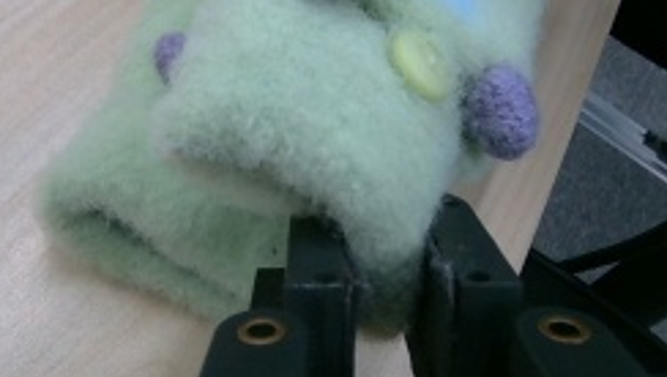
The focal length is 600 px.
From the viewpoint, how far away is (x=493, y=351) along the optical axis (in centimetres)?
6.9

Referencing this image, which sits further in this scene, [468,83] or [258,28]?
[468,83]

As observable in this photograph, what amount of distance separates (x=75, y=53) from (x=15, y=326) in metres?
0.067

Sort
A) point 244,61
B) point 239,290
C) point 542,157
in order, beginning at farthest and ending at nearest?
point 542,157, point 239,290, point 244,61

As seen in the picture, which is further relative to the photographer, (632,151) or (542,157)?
(632,151)

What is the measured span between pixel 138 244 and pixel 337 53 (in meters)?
0.056

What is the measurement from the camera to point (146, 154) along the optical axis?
0.319ft

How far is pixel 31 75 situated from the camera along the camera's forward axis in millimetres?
137

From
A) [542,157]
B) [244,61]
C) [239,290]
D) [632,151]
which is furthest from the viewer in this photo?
[632,151]

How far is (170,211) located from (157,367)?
0.040m

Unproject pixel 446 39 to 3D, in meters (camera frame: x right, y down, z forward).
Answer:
(0.019, -0.025, 0.101)

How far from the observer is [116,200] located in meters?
0.094

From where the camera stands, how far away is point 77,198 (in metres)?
0.095

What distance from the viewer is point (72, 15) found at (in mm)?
148

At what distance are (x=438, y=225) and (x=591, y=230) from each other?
1.095m

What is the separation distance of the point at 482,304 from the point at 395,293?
0.056 feet

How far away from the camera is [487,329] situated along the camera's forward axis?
0.069 m

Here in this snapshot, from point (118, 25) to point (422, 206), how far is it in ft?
0.343

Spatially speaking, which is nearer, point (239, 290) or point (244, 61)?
point (244, 61)

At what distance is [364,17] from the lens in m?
0.089

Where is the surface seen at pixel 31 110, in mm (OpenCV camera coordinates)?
(-68, -18, 133)

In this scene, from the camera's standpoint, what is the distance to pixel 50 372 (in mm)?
111

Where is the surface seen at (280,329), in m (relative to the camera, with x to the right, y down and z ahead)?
(-0.006, 0.016, 0.066)
